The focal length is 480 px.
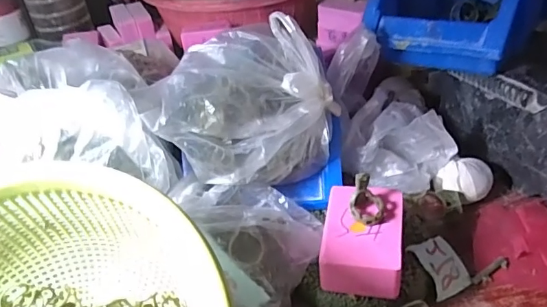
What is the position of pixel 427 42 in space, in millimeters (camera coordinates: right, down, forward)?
(123, -89, 378)

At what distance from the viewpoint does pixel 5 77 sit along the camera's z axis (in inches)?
13.74

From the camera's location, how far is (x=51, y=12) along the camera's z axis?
0.678 metres

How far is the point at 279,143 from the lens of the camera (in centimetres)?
33.3

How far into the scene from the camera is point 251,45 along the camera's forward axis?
34.3cm

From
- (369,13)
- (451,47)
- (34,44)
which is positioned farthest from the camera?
(34,44)

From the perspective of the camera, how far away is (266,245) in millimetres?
297

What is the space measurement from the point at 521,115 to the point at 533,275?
0.394 feet

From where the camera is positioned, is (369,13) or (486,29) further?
(369,13)

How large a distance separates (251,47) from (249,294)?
171 mm

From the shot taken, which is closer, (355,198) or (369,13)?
(355,198)

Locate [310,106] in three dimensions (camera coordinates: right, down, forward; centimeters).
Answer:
(2.7, -3.4, 34.0)

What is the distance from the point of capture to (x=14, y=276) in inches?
10.79

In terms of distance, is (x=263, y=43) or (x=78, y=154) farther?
(x=263, y=43)

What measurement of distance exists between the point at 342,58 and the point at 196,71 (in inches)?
4.98

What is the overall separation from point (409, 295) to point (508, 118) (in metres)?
0.173

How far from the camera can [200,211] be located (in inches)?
11.89

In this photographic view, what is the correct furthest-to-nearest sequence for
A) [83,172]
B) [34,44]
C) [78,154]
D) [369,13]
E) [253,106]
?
[34,44], [369,13], [253,106], [78,154], [83,172]

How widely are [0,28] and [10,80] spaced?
0.387m

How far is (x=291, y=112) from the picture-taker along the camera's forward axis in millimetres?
335

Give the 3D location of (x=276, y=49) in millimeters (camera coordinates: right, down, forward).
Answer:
(2, -76, 346)

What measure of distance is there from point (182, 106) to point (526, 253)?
261mm

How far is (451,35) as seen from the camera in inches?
14.56
